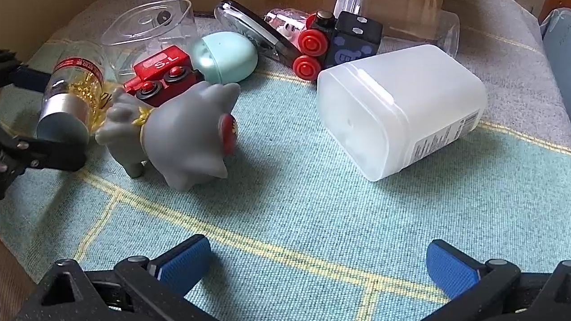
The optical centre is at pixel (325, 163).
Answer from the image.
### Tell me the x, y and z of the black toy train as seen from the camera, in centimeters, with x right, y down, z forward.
(0.2, -8.5, 19.6)

